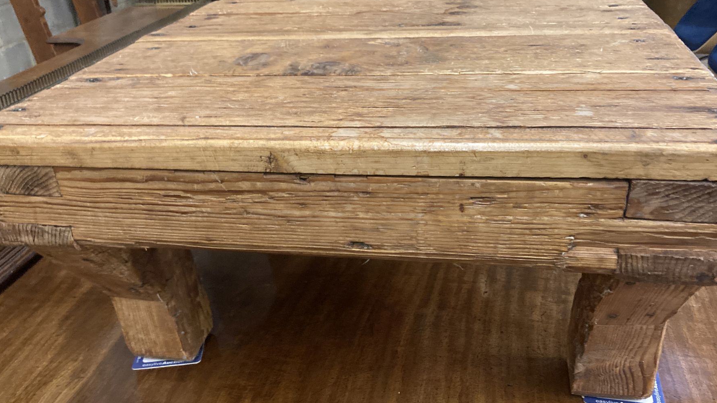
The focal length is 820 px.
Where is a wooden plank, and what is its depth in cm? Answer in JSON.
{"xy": [373, 102], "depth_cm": 79.5}
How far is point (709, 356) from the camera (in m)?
0.992
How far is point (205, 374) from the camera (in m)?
1.007
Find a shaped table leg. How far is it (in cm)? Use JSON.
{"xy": [147, 294], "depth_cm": 94.1}
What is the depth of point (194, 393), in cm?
98.1
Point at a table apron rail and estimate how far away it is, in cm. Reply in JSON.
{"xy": [385, 217], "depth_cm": 75.9}
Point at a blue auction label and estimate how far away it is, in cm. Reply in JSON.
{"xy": [633, 402], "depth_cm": 92.5}
